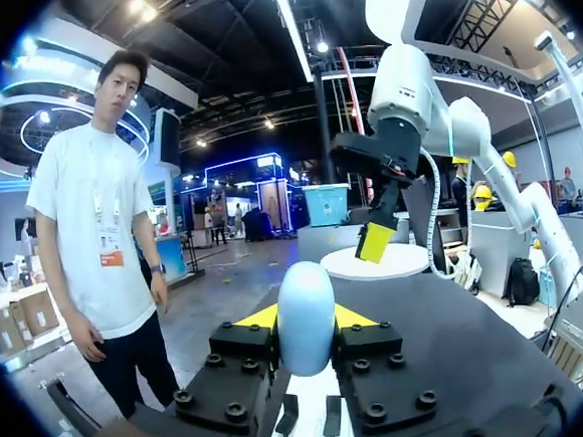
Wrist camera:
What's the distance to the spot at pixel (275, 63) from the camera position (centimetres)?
approximately 337.7 centimetres
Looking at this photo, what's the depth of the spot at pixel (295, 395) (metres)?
approximately 0.210 metres
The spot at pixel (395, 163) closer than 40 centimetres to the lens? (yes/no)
yes
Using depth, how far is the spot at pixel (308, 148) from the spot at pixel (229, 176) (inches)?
approximately 102.7 inches
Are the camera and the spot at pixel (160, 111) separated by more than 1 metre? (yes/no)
yes
